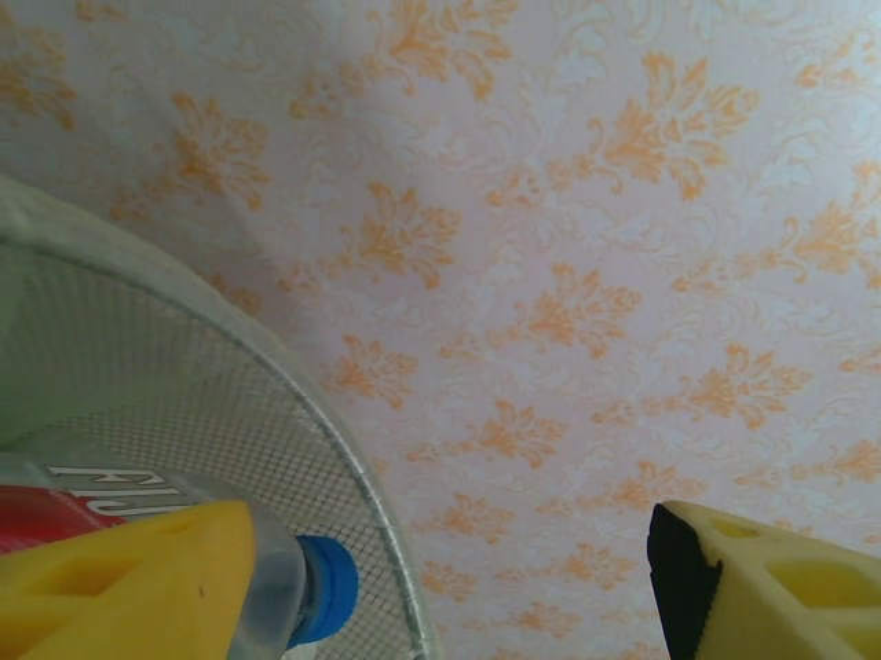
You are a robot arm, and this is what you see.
[request] sideways + vertical offset from gripper axis to the blue cap at 320,593
Answer in centimetres. Return JSON. Use signs: + is left and down.
[reply] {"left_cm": 3.4, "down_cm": 6.1}
[request] How far back from the lens is the blue cap at 320,593? Answer in centimetres. Return JSON.
[reply] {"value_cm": 15.3}
